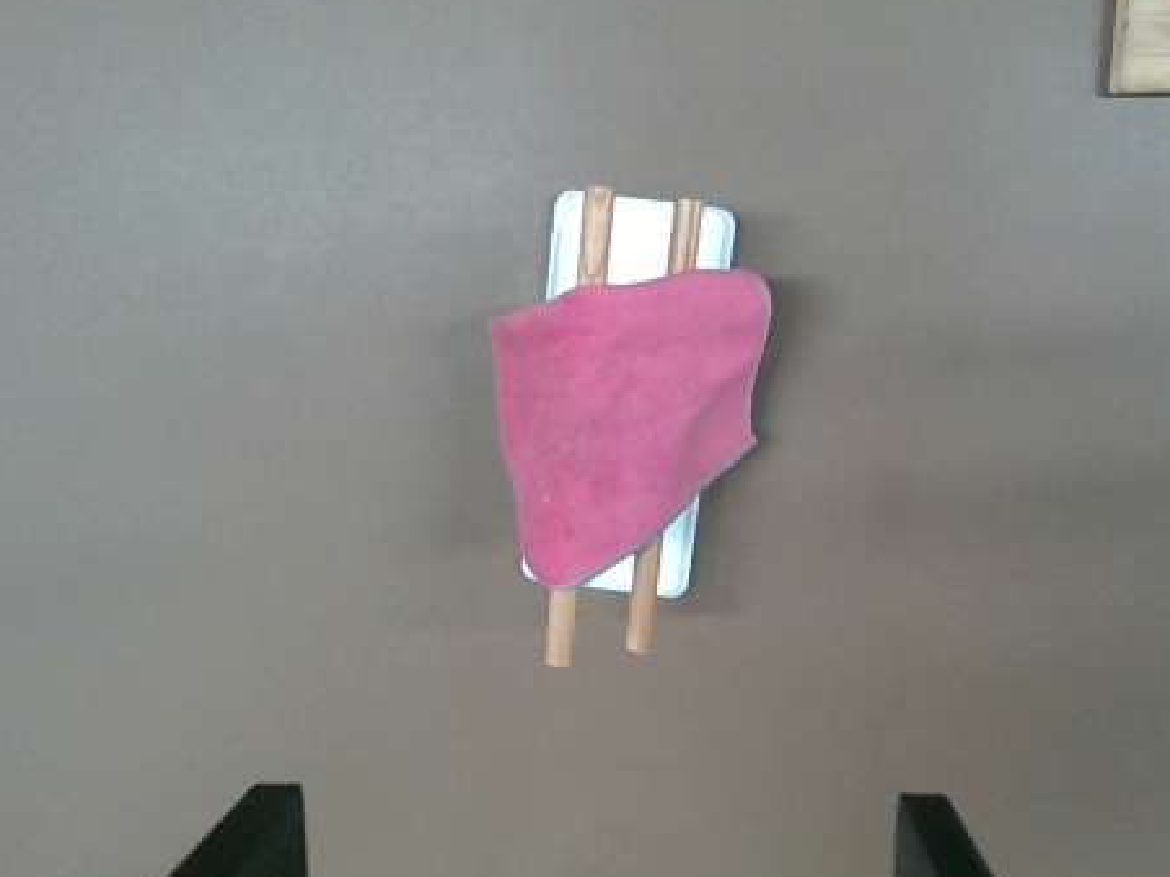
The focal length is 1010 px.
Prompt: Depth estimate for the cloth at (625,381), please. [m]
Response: about 0.489 m

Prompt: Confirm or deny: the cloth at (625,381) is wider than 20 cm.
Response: no

